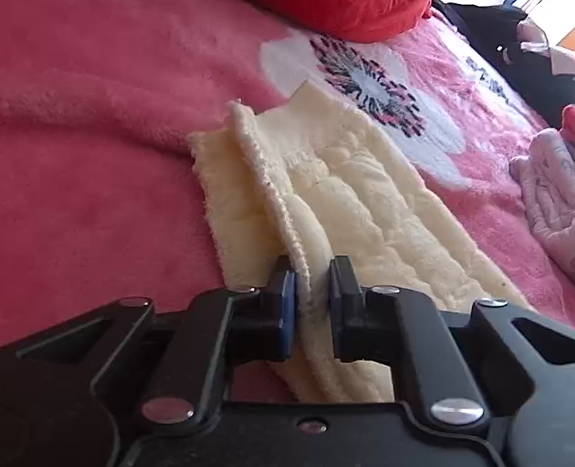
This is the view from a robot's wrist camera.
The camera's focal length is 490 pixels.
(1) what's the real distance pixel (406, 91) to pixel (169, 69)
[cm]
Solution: 25.6 cm
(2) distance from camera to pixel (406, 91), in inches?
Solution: 15.5 in
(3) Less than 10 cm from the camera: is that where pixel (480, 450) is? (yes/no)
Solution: yes
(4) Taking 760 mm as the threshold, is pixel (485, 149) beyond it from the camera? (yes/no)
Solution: no
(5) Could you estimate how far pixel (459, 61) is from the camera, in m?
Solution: 0.602 m
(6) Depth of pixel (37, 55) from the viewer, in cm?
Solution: 14.9 cm
